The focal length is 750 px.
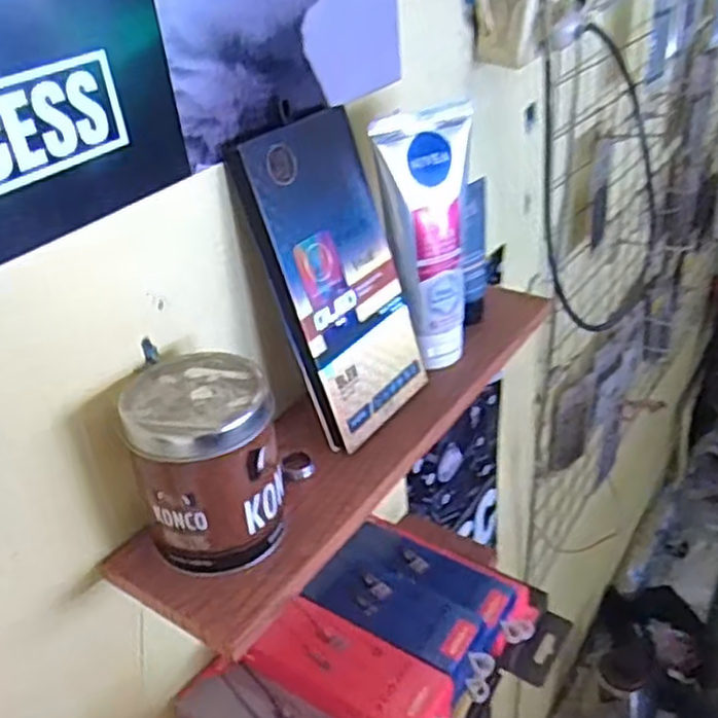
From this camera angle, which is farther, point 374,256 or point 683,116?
point 683,116

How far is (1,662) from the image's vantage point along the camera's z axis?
1.256 feet

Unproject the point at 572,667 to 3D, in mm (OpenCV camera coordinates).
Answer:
(470, 678, 1659)

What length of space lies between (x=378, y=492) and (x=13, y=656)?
0.698 feet

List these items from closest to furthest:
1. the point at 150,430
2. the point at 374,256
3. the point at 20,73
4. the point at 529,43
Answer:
the point at 20,73 < the point at 150,430 < the point at 374,256 < the point at 529,43

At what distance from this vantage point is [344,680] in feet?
1.56

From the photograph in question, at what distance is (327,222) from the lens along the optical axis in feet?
1.50

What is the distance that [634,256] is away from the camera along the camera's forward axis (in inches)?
46.63

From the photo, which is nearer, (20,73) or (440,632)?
(20,73)

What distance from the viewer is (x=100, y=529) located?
0.41 meters

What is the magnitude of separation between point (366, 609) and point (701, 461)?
6.508 ft

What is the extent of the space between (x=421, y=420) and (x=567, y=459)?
0.67 meters

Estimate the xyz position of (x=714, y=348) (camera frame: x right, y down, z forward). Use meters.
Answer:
(1.089, -0.033, 2.309)

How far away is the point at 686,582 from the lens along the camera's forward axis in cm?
191.7

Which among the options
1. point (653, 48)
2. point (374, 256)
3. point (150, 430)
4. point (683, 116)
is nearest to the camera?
point (150, 430)

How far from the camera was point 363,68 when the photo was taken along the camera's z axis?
0.50 meters

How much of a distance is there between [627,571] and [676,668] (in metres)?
0.30

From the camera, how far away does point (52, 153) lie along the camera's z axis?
1.082 ft

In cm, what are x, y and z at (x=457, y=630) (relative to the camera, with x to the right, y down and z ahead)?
(6.5, 17.9, 49.8)

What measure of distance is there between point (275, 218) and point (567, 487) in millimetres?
942

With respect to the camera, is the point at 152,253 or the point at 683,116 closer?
the point at 152,253

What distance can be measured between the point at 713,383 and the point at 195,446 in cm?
229.0

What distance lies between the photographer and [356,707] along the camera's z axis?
18.30 inches
